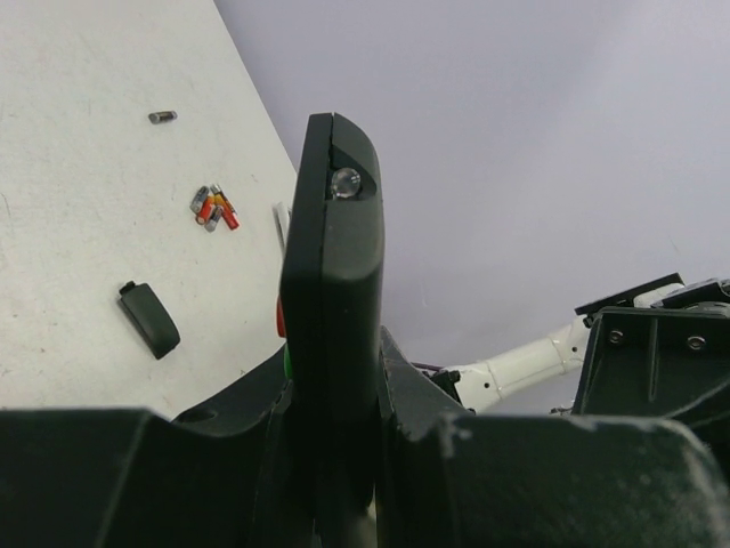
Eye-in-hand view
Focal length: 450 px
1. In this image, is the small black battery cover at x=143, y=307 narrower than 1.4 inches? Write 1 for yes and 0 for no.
1
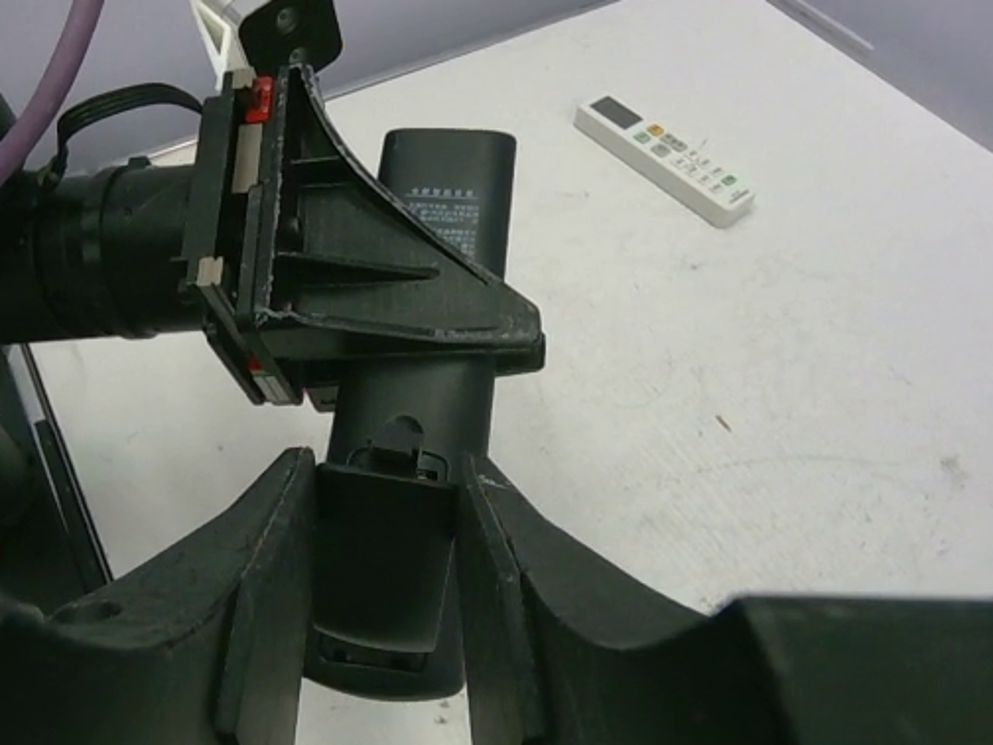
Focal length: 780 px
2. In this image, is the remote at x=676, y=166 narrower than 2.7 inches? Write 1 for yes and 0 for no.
1
